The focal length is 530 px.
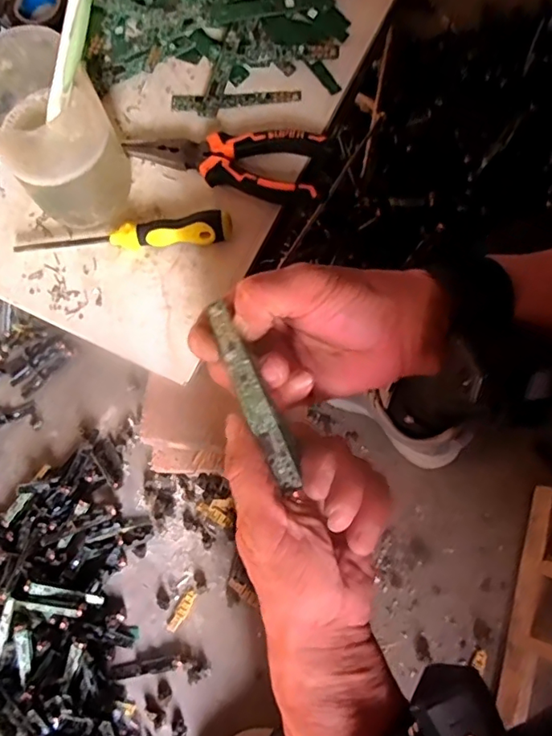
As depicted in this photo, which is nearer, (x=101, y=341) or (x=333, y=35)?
(x=101, y=341)

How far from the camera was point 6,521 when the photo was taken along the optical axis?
0.729 metres

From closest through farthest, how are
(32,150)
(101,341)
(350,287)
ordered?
(350,287) < (32,150) < (101,341)

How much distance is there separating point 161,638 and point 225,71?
0.664 m

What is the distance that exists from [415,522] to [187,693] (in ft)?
1.240

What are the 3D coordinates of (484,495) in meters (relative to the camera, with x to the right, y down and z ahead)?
(0.284, 0.175, 0.732)

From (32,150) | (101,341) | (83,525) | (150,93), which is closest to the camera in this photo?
(32,150)

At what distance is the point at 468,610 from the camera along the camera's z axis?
0.694m

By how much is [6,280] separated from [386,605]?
2.000 ft

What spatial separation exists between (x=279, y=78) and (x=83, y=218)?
0.188 m

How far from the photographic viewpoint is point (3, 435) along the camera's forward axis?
0.790 meters

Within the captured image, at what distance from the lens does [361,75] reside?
433 millimetres

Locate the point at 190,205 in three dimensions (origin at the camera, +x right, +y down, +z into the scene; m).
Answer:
(-0.063, -0.119, 0.397)

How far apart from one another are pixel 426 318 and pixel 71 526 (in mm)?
608

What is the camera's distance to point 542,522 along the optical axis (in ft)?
2.272

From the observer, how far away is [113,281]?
38.0cm

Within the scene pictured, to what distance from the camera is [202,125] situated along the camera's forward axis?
1.358 feet

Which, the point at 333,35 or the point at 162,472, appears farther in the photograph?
the point at 162,472

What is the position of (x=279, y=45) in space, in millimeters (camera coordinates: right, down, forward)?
(2, -248, 426)

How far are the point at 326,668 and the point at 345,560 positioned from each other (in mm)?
50

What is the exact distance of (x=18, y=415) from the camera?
79.7 centimetres

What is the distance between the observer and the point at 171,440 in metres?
0.704

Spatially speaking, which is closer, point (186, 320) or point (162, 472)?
point (186, 320)
